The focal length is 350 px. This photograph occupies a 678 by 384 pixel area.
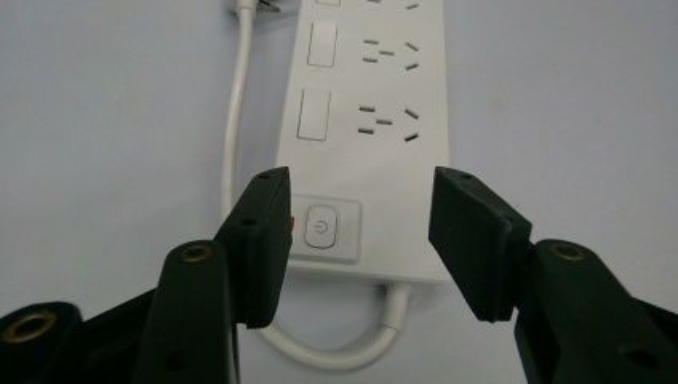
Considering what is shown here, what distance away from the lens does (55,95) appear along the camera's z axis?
0.620 ft

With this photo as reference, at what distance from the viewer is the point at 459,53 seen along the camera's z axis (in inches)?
8.87

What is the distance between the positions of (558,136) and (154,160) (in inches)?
9.26

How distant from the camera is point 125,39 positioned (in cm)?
20.6

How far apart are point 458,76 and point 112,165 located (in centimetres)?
20.6

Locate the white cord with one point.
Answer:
[232, 127]

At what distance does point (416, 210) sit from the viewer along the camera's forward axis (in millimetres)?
161

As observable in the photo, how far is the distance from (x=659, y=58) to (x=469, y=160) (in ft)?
0.57

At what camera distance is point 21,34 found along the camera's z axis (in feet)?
0.65

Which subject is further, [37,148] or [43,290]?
[37,148]

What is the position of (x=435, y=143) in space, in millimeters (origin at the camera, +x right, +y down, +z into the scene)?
(48, -25, 174)

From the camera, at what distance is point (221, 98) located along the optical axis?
199mm

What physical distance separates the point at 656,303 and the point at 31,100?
0.35 m

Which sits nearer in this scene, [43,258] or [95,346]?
[95,346]

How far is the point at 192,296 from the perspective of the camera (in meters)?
0.06

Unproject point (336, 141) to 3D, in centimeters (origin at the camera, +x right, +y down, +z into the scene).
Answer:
(-0.1, -2.5, 16.8)

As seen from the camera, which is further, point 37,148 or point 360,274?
point 37,148

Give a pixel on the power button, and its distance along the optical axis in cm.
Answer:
[320,226], 15.2 cm

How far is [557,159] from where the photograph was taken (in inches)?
8.13
